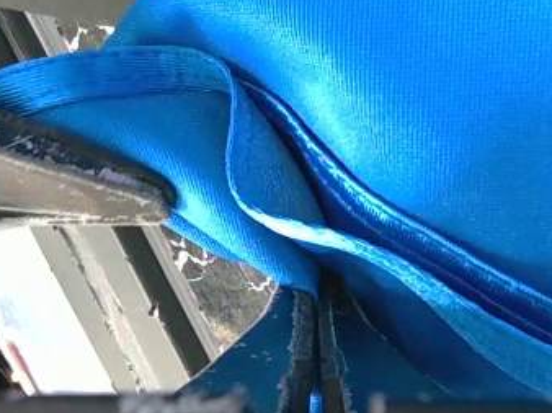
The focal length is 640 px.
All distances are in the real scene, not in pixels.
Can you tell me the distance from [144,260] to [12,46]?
0.100 metres

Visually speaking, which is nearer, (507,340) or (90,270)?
(507,340)

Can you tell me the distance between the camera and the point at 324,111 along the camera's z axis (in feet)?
0.349

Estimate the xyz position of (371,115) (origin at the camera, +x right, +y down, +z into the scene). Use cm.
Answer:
(1.5, -1.4, 10.0)

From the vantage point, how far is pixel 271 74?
0.363ft

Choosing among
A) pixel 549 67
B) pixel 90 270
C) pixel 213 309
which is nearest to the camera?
pixel 549 67

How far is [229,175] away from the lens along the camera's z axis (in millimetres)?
113

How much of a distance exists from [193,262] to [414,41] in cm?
14.0

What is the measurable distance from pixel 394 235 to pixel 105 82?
0.059 meters

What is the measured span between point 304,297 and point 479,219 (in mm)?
38

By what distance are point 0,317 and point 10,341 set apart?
3.6 centimetres

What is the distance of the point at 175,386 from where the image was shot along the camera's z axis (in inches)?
3.16

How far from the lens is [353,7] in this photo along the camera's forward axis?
0.094 meters

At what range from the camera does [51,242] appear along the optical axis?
33.4 centimetres

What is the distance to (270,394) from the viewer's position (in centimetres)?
7.7

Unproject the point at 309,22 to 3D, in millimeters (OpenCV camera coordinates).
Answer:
(5, -29, 99)

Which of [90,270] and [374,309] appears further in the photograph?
[90,270]

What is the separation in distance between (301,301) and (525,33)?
60mm

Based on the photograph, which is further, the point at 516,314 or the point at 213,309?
the point at 213,309

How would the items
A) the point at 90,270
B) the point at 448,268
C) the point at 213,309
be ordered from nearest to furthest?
the point at 448,268 → the point at 213,309 → the point at 90,270

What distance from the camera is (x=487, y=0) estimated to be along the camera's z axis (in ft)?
0.270

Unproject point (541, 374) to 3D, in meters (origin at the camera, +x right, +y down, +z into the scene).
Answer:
(0.040, 0.025, 0.093)

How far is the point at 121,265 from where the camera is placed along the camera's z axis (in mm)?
272
